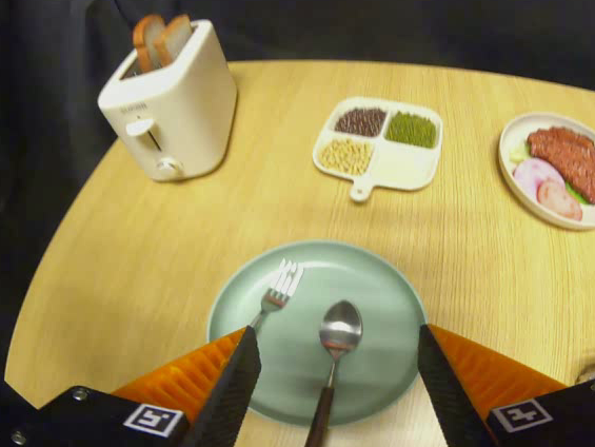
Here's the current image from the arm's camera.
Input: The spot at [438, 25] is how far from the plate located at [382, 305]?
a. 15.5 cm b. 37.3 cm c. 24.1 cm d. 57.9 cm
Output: d
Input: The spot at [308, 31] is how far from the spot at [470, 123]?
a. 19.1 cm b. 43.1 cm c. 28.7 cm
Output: b
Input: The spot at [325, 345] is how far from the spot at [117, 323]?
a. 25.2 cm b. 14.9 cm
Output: a
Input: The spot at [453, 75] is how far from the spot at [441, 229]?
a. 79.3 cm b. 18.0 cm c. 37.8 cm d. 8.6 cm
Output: c
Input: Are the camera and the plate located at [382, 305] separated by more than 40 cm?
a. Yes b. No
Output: b
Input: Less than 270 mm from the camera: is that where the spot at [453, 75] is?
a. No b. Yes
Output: a
